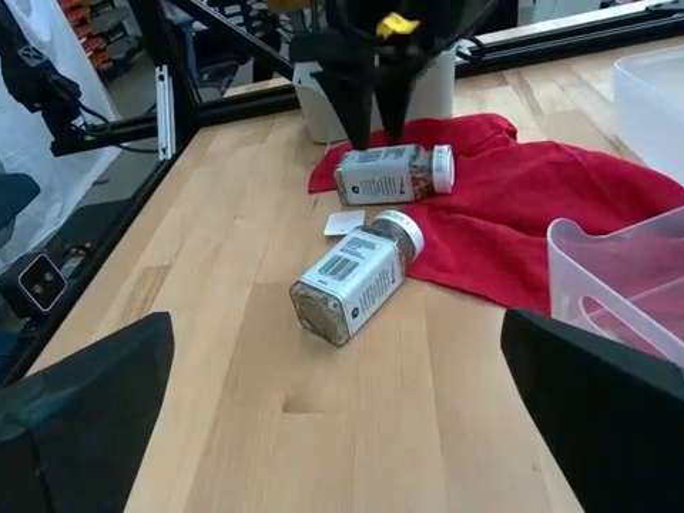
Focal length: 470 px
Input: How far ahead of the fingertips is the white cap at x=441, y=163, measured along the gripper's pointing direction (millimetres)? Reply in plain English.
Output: To be level with the white cap at x=441, y=163, the gripper must still advance 319 mm.
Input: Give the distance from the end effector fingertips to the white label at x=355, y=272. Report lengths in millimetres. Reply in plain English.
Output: From the end effector fingertips to the white label at x=355, y=272 it is 211 mm.
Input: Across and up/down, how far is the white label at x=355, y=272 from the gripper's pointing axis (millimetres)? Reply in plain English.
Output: The sideways and vertical offset from the gripper's axis to the white label at x=355, y=272 is 33 mm right and 66 mm down.
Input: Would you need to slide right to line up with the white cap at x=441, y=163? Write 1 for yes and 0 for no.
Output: 1
